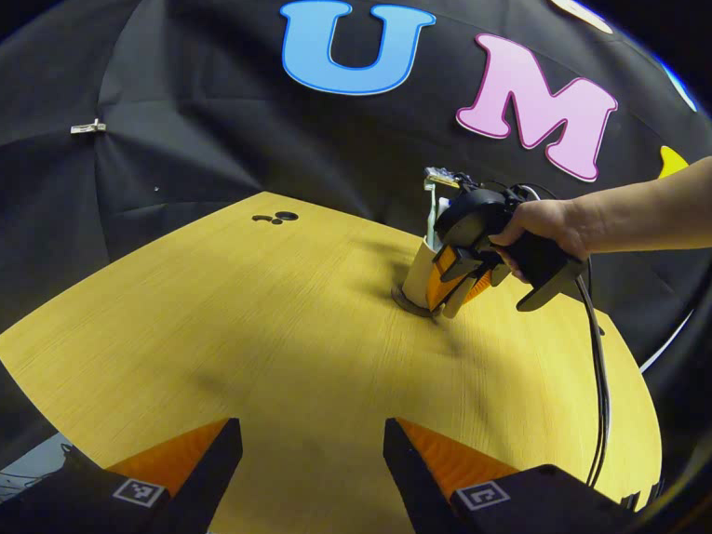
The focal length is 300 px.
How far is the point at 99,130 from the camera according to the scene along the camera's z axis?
0.433 m

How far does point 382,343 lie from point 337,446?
0.168 meters

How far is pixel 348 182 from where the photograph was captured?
2.299ft

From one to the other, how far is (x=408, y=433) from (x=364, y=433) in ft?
0.464

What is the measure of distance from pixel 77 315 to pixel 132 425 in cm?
20.0

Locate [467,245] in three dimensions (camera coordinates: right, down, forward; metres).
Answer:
(0.128, -0.030, 0.324)

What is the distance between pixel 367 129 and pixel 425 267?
0.383 meters

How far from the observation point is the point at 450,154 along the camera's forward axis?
1.939 feet

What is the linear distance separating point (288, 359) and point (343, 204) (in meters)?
0.532

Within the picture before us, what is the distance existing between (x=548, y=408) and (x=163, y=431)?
46.7 centimetres

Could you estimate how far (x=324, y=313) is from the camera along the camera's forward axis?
1.289ft

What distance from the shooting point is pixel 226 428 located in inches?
4.77

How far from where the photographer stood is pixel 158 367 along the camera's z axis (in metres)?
0.240

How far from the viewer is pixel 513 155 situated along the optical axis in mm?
553

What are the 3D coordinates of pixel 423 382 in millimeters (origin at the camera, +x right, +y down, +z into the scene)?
(82, 151, 319)

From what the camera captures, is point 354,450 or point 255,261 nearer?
point 354,450

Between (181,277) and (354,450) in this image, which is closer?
(354,450)

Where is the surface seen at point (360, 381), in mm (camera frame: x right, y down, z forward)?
(8, 140, 299)

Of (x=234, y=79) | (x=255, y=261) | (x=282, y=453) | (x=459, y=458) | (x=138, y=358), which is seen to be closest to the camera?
(x=459, y=458)

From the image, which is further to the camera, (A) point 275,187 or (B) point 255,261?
(A) point 275,187

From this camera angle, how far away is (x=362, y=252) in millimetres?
590

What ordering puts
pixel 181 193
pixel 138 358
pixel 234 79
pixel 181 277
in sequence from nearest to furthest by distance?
pixel 138 358, pixel 181 277, pixel 234 79, pixel 181 193

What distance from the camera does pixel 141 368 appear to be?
22.9 cm
